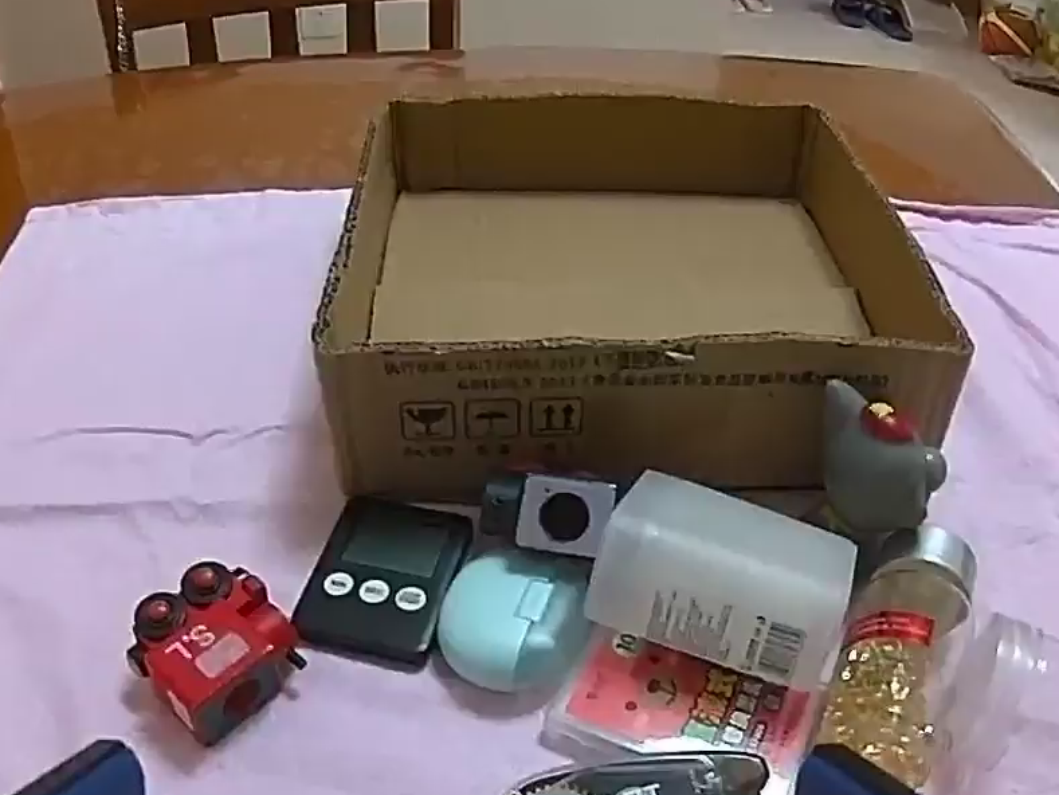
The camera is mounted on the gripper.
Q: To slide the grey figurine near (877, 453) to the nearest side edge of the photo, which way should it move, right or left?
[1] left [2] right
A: 2
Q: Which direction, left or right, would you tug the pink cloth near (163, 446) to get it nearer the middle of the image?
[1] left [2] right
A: 2
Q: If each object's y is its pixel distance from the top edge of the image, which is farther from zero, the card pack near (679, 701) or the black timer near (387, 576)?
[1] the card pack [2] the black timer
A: 1
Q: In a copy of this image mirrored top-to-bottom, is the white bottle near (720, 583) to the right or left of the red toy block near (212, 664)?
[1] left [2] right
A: 2
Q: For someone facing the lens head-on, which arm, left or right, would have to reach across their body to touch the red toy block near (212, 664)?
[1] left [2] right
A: 1
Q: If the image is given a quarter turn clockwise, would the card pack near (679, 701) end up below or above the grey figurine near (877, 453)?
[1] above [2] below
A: 1
